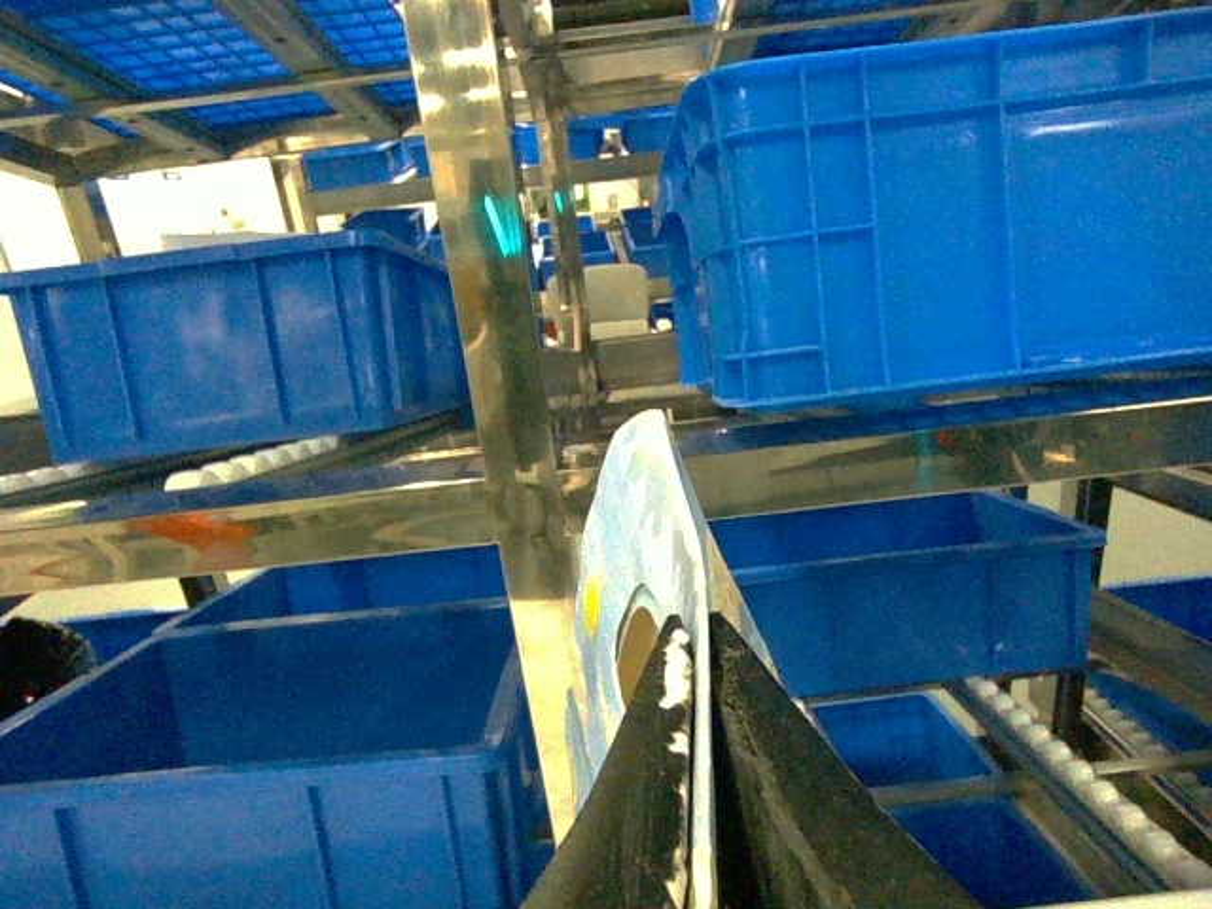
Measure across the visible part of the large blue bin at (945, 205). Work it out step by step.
Real size ≈ 16.3 cm
Opposite edges: (926, 42), (967, 388)
Size in the image = sqrt((967 - 926)^2 + (388 - 42)^2) = 348 px
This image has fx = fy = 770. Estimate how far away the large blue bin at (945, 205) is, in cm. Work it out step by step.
Distance = focal length * real size / size in the image = 770 * 16.3 / 348 = 36.1 cm
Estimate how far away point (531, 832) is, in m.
0.634
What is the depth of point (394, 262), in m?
0.727
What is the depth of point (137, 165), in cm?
102.7
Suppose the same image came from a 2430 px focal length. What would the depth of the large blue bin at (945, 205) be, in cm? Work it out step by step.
Distance = focal length * real size / size in the image = 2430 * 16.3 / 348 = 113.8 cm
